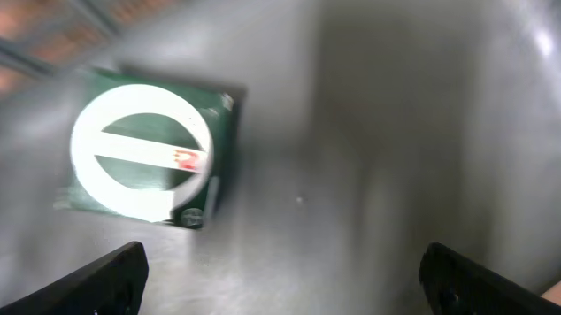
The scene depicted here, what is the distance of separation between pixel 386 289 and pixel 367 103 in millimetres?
104

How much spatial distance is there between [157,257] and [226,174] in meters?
0.056

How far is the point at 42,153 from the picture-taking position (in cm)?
14.3

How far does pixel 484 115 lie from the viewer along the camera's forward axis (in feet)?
0.528

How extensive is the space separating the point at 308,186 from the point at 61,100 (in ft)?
0.436

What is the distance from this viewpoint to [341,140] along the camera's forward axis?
155 mm

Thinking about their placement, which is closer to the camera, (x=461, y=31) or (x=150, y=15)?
(x=150, y=15)

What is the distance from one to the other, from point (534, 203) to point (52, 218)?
10.26 inches

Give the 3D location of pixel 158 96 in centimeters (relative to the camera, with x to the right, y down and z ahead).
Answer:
(-5.5, -2.8, 13.0)

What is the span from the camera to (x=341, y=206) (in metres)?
0.155

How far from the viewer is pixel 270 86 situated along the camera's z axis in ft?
0.499

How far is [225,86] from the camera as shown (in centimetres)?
15.1

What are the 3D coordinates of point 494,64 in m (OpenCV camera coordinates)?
(0.121, -0.053, 0.161)

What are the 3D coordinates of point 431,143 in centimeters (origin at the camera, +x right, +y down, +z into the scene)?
(8.4, -0.8, 15.9)

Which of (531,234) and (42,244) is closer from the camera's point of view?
(42,244)

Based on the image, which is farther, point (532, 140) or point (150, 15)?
point (532, 140)

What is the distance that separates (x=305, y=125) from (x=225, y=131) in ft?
0.141

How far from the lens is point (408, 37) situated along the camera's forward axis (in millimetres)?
157

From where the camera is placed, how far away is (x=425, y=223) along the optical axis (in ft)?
0.523

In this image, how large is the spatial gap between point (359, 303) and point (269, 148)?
0.099 metres

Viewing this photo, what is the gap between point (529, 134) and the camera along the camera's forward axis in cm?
16.3
